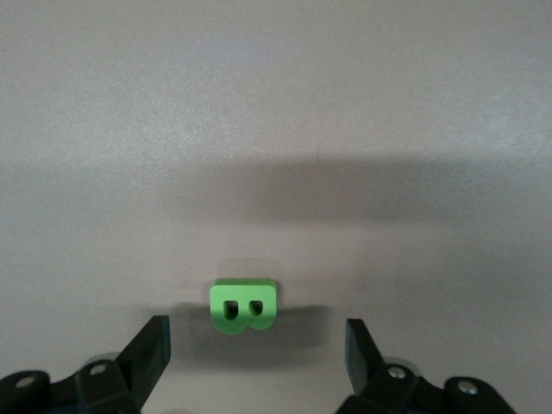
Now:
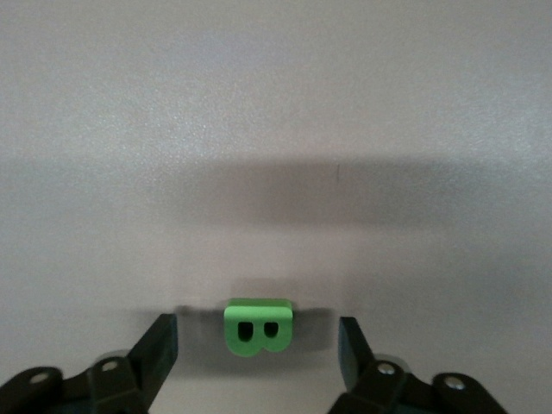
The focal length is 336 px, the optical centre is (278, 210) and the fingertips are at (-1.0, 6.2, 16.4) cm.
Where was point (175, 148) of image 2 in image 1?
[170, 149]
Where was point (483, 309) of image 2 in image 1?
[483, 302]
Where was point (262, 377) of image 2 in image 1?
[259, 371]
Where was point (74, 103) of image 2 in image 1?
[69, 103]
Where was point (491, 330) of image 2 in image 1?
[491, 324]
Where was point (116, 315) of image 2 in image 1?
[110, 312]
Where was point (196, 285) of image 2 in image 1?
[191, 282]
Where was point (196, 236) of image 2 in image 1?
[190, 234]
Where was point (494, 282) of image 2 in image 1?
[494, 275]
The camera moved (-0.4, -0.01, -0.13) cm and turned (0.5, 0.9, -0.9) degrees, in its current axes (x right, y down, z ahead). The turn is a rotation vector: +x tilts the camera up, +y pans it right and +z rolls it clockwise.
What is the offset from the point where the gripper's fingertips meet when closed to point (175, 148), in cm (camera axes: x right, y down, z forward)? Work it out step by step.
In image 1: (170, 149)
Lens distortion: small
Corrected for the turn = (170, 149) rotated by (-0.5, -0.9, 0.9) degrees = (165, 150)
Parallax in x = 165 - 175 = -10 px
Pixels from centre = 165 - 278 = -113 px
Depth = (focal length * move right - pixels from centre * move ahead) / parallax = (336 * (-0.4) - (-113) * (-0.13)) / (-10) = (-134.4 - 14.69) / (-10) = -149.09 / (-10) = 14.9 cm
Right of the camera = (x - centre x) * depth / focal length = (175 - 278) * 14.9 / 336 = -4.6 cm
Down from the camera = (y - centre y) * depth / focal length = (148 - 210) * 14.9 / 336 = -2.7 cm
Offset = (right, down, depth) - fingertips = (-4.6, -2.7, 14.9) - (-1.0, 6.2, 16.4) = (-3.6, -8.9, -1.5) cm
Between the fingers? no
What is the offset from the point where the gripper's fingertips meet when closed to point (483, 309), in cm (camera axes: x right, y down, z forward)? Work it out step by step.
In image 1: (483, 302)
Lens distortion: small
Corrected for the turn = (483, 302) rotated by (-0.5, -0.9, 0.9) degrees = (475, 307)
Parallax in x = 475 - 483 = -8 px, too small to triangulate
Estimated depth ≈ 15.8 cm
Right of the camera ≈ 9.8 cm
Down from the camera ≈ 4.7 cm
Offset = (right, down, depth) - fingertips = (9.8, 4.7, 15.8) - (-1.0, 6.2, 16.4) = (10.8, -1.5, -0.6) cm
Between the fingers? no
